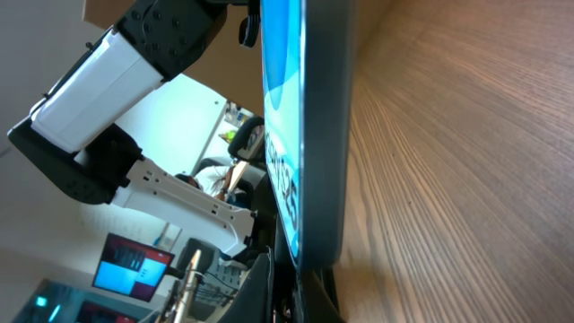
Comparing how far point (500,285) and point (65,242) are from the camera, the nearer is point (500,285).
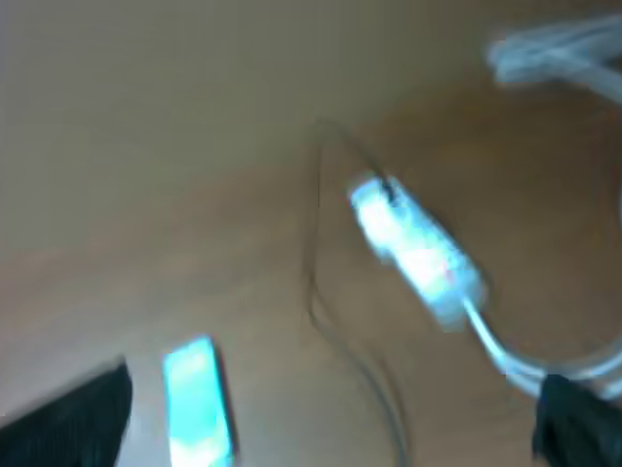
Comparing how far point (166,153) and point (543,252) are from the camera, the nearer is point (543,252).
